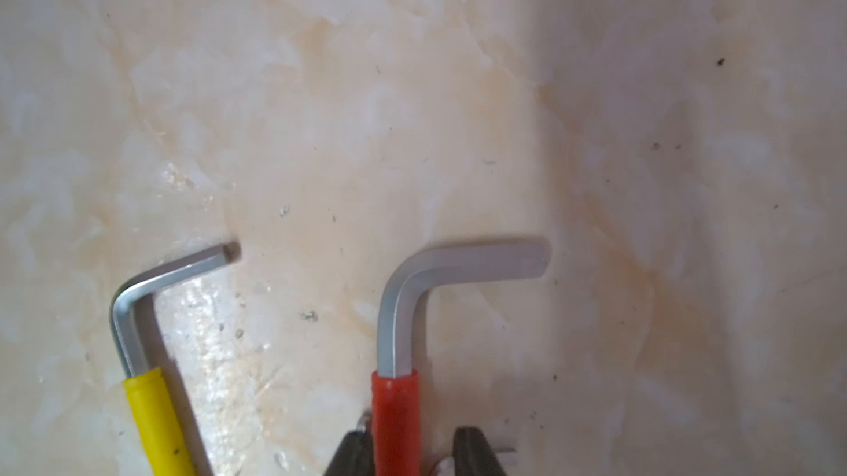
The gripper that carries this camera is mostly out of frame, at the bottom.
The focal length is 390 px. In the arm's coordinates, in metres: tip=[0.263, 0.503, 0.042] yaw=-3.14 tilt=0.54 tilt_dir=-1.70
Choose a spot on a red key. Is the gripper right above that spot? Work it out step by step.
Red key: pixel (394, 402)
Going straight down, the gripper lands at: (405, 440)
Gap right in the picture ≈ -0.003 m
Gap up in the picture ≈ 0.009 m
Picture right, in the arm's axes = (cos(yaw), sin(yaw)) = (cos(-3.14), sin(-3.14)) = (-1.000, -0.002)
Picture up, in the arm's axes = (-sin(yaw), cos(yaw)) = (0.002, -1.000)
Move = gap right × picture right + gap up × picture up = -0.003 × (-1.000, -0.002) + 0.009 × (0.002, -1.000) = (0.003, -0.009) m
Goal = tip + move = (0.263, 0.503) + (0.003, -0.009) = (0.266, 0.494) m
Length of the move = √(0.003² + (-0.009)²) = 0.009 m
Lined up (within 0.02 m)? 0.009 < 0.02, so yes
